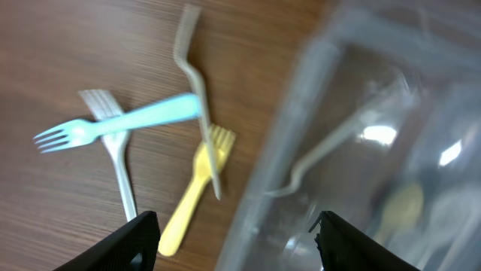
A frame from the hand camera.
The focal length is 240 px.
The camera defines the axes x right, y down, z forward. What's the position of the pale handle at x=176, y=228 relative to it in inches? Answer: -2.7, 3.8, 10.0
